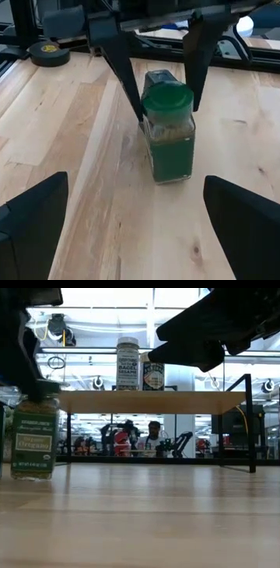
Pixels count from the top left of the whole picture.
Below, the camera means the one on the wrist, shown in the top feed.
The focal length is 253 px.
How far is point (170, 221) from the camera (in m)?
0.251
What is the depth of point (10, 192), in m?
0.267
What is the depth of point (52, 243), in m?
0.087
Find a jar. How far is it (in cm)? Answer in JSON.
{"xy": [169, 136], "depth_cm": 23.0}
